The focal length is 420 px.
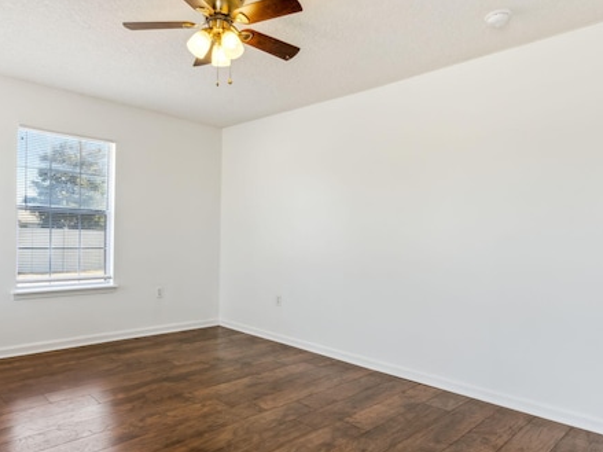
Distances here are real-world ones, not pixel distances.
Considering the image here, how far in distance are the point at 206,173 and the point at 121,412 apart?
3.22 m

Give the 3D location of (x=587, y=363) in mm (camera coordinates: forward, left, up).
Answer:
(2812, -1790, -878)

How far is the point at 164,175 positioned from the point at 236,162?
922 mm

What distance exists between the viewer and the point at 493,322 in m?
3.18

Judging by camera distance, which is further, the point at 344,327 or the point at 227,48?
the point at 344,327

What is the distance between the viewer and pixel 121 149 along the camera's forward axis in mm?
4304

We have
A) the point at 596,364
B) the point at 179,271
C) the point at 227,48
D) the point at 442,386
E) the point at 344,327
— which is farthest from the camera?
the point at 179,271

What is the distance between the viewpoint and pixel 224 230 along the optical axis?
526 centimetres

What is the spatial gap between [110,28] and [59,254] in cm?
232

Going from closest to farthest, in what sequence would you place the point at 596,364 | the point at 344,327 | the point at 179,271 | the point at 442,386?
the point at 596,364
the point at 442,386
the point at 344,327
the point at 179,271

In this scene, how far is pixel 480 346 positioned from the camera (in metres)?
3.24

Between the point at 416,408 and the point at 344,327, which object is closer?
the point at 416,408

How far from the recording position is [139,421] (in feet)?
7.94

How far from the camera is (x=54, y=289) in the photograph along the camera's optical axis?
375cm

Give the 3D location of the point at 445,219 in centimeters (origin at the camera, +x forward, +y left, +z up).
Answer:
(346, -112, 5)

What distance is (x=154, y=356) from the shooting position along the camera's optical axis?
3.73m

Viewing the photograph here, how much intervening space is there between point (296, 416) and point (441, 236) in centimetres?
181

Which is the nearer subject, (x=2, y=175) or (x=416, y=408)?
(x=416, y=408)

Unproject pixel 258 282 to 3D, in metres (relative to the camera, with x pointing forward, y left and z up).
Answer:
(4.81, 0.51, -0.66)

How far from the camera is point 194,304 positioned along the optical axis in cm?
498

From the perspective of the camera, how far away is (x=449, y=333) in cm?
338

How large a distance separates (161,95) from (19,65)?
3.96ft

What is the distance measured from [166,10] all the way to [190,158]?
2555mm
